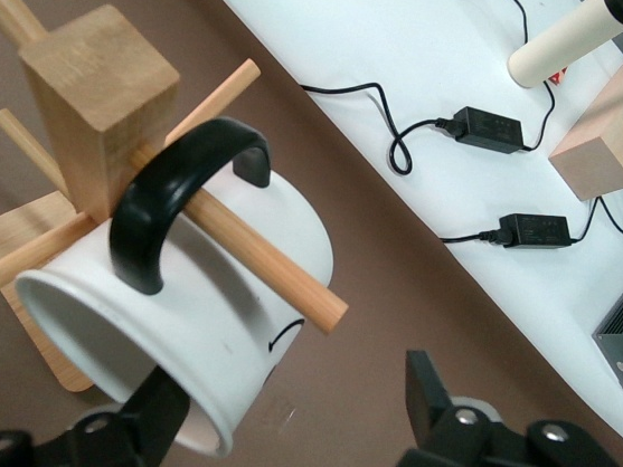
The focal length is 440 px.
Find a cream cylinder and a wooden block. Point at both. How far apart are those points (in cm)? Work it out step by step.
Cream cylinder: at (586, 25), depth ≈ 61.0 cm
Wooden block: at (619, 127), depth ≈ 65.2 cm
Gap across the image ≈ 15.8 cm
Depth gap = 65.2 - 61.0 = 4.2 cm
Straight-line distance = √(gap across the image² + depth gap²) = √(15.8² + 4.2²) = 16.3 cm
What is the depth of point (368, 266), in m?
0.500
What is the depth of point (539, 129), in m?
0.714
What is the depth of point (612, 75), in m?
0.855
